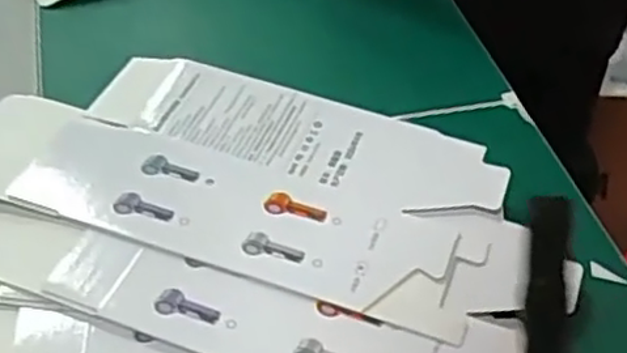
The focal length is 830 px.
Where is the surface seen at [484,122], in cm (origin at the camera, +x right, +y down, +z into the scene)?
(10.9, -3.5, 52.0)

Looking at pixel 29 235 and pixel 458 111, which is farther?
pixel 458 111

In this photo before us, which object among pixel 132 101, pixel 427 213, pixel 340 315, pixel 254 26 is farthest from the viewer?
pixel 254 26

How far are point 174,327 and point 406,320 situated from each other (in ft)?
0.36

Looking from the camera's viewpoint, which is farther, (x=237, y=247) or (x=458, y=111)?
(x=458, y=111)

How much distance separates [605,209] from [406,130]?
911 mm

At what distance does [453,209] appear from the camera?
0.44 m

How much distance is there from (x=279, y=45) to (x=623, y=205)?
2.781ft

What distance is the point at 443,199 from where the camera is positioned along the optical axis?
17.63 inches

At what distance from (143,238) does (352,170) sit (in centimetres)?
11.8

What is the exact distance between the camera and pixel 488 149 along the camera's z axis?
0.48 meters

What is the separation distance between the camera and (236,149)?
468 mm

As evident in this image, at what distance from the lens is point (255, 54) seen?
0.64 meters

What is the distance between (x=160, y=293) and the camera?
1.323 feet

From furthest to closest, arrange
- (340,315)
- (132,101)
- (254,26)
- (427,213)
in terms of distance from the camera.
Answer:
1. (254,26)
2. (132,101)
3. (427,213)
4. (340,315)

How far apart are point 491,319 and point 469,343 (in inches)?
0.73

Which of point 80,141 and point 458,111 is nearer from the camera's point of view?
point 80,141

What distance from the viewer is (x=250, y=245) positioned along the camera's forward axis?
1.377ft

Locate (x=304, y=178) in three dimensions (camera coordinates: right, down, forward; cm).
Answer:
(-0.5, 0.1, 45.5)

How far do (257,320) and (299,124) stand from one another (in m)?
0.14

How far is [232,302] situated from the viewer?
0.40m

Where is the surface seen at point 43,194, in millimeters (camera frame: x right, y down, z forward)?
(-141, 9, 448)

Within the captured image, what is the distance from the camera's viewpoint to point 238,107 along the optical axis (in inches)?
19.31
